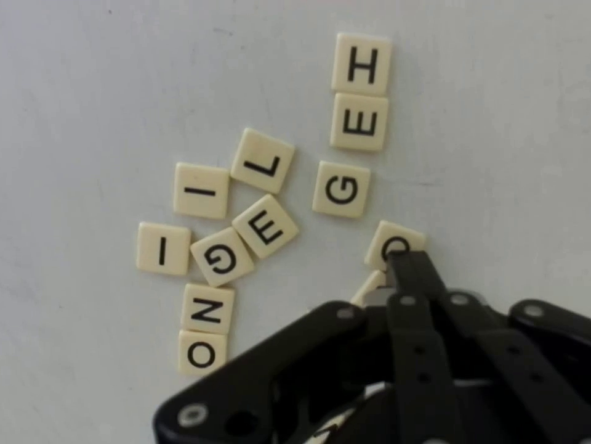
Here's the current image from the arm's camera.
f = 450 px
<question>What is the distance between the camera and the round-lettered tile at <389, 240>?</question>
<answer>6.8 inches</answer>
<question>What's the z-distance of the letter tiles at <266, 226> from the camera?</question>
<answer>6.7 inches</answer>
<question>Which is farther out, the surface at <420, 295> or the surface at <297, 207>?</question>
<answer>the surface at <297, 207></answer>
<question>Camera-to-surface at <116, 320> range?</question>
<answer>7.3 inches</answer>
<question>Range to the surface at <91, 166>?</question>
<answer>6.7 inches</answer>
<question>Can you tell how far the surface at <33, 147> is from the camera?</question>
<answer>6.6 inches</answer>
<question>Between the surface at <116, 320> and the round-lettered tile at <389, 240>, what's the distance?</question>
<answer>4.4 inches</answer>
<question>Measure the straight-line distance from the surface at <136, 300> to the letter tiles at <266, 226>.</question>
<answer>2.4 inches</answer>
